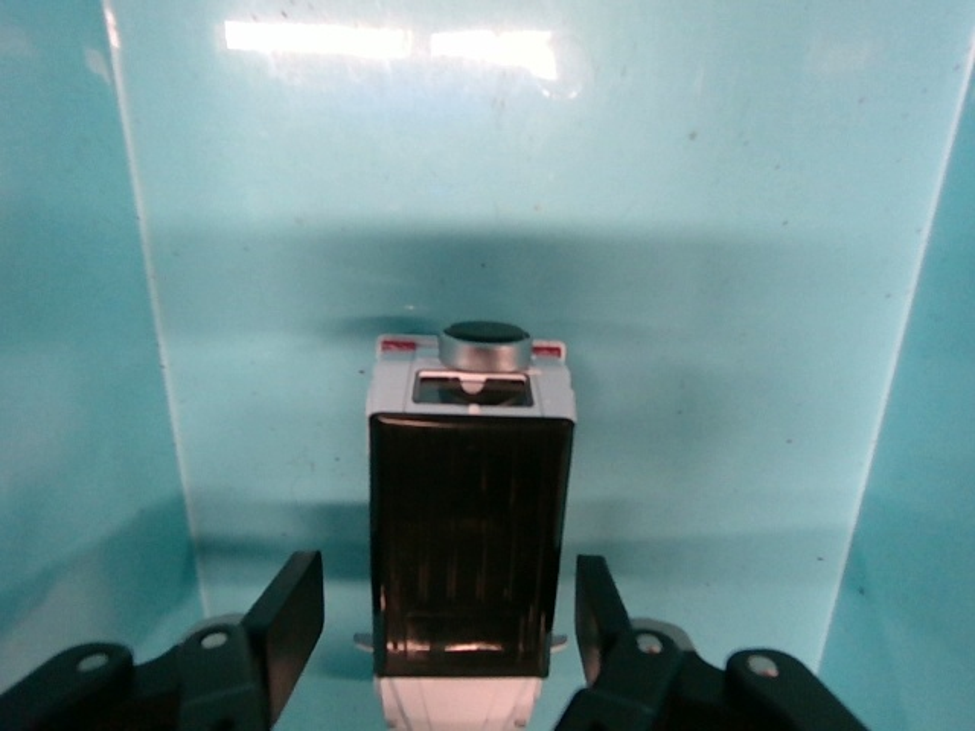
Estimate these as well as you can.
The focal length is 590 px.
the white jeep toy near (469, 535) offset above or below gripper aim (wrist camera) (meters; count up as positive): 0.026
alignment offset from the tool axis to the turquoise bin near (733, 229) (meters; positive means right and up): [0.078, 0.098]
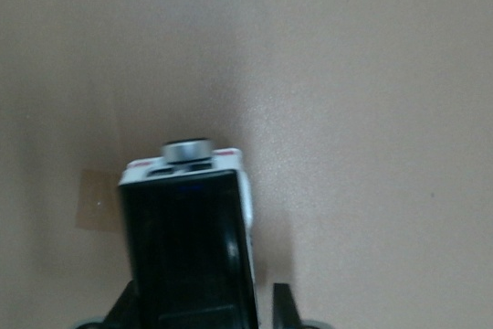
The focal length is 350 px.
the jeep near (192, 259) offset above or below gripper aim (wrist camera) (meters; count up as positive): 0.033
